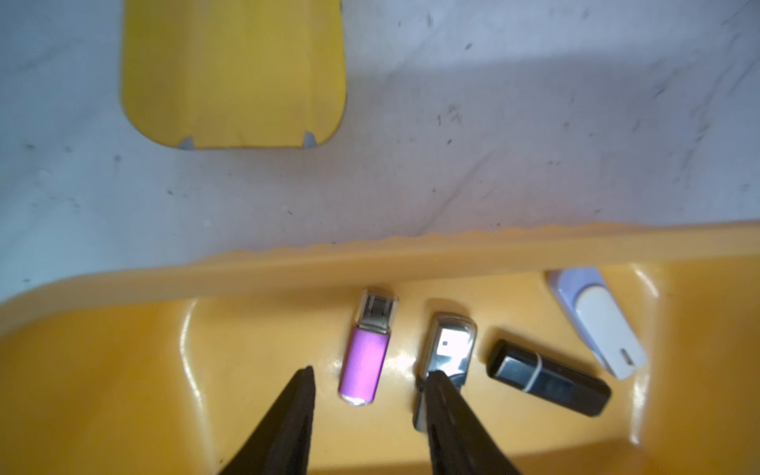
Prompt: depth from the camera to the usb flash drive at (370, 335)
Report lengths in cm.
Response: 11.4 cm.

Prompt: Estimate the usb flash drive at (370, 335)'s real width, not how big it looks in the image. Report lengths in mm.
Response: My estimate is 16 mm.

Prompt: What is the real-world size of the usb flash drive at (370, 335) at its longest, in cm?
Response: 5.0 cm, roughly.

